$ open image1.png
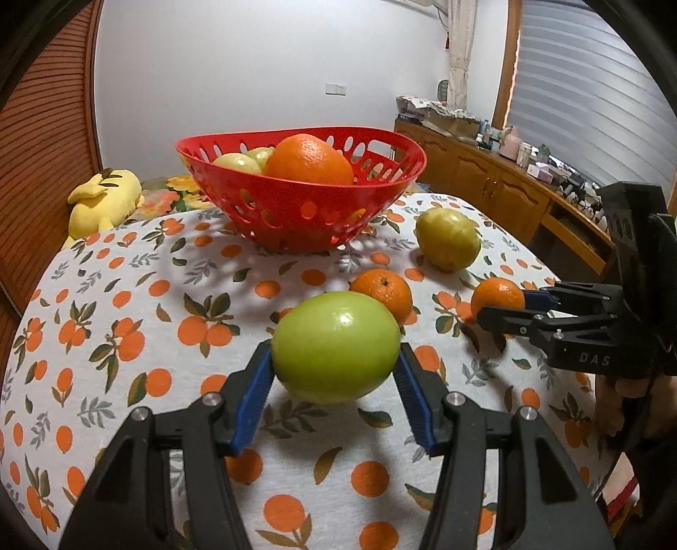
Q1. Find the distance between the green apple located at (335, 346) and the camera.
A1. 9.2 centimeters

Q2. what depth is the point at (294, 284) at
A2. 21.7 centimeters

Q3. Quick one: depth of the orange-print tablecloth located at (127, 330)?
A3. 15.2 centimeters

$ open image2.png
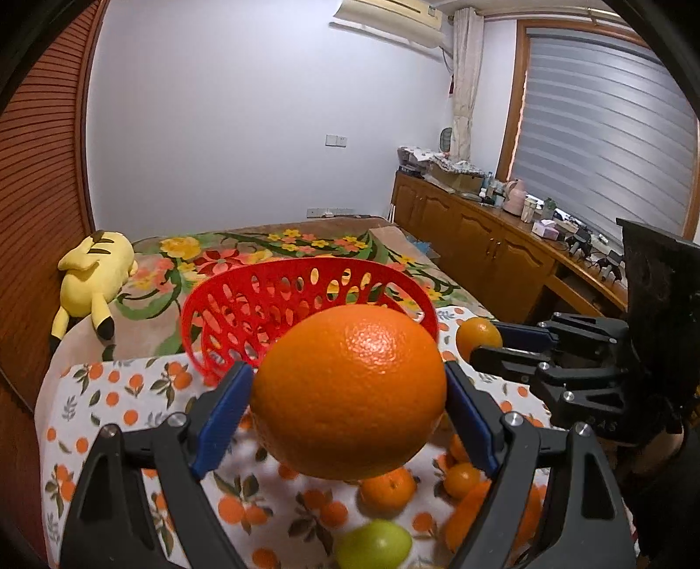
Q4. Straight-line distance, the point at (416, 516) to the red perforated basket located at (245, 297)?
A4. 30.3 centimeters

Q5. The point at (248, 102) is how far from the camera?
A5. 144.3 centimeters

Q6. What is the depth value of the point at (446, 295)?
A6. 103.0 centimeters

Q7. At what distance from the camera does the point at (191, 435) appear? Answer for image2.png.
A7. 6.3 centimeters

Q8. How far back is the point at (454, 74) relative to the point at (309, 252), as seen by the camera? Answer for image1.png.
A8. 119.7 centimeters

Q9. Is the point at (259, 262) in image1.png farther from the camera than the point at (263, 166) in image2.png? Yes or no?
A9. No

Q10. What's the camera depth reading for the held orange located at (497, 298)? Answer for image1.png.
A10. 16.8 centimeters

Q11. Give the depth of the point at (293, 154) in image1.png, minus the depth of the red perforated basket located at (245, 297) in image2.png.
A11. -12.5 centimeters

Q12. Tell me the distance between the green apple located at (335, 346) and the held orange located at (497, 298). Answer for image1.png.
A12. 14.3 centimeters

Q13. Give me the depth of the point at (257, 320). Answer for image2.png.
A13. 31.6 centimeters

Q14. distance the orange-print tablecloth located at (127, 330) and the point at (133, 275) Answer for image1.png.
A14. 7.2 centimeters

